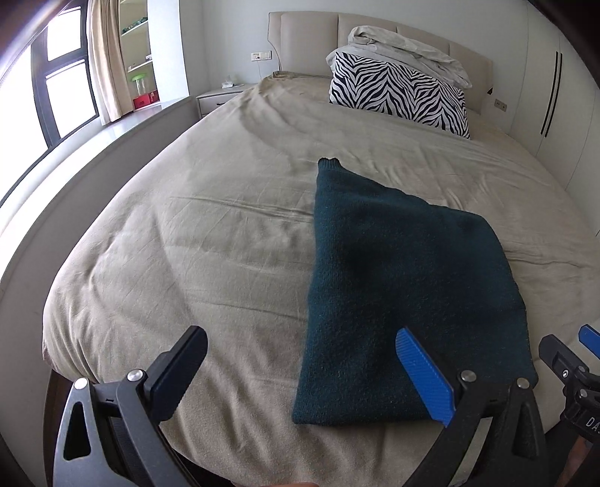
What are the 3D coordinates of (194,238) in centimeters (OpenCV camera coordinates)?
(-12.8, -2.4, 25.4)

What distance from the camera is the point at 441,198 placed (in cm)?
33.4

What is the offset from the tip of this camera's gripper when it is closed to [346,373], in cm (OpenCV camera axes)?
(3.1, 4.3, 0.9)

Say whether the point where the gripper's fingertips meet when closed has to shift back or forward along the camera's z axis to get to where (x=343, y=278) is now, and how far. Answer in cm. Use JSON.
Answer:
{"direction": "forward", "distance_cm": 4.9}

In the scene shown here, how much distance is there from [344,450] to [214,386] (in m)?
0.11

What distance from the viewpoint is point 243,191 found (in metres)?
0.31

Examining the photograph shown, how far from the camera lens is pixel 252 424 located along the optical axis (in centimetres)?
13.6

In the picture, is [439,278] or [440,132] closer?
[439,278]

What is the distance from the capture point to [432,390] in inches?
2.61

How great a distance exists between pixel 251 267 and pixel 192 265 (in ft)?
0.22

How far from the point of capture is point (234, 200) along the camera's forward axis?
294mm

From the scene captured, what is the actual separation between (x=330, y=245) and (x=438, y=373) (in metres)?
0.14

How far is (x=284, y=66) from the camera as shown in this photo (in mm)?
1356

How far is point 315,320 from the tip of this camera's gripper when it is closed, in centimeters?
4.2

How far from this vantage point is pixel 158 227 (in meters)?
0.27

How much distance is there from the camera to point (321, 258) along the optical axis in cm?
19.5

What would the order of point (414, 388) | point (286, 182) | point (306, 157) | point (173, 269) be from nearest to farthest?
1. point (414, 388)
2. point (173, 269)
3. point (286, 182)
4. point (306, 157)

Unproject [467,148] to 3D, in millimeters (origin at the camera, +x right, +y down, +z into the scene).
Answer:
(544, -358, 537)

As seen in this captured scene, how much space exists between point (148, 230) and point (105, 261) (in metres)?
0.08

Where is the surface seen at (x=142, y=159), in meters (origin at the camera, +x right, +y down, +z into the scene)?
(-0.963, -0.605, 1.053)

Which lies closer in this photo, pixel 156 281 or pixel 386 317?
pixel 386 317

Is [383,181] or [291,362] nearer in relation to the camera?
[291,362]

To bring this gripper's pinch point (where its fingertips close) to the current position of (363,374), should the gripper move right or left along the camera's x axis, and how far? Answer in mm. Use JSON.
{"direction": "right", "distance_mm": 43}

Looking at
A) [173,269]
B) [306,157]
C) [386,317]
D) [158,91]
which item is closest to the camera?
[386,317]

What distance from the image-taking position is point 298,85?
3.415 feet

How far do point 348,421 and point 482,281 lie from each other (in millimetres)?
188

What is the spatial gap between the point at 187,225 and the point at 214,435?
240 mm
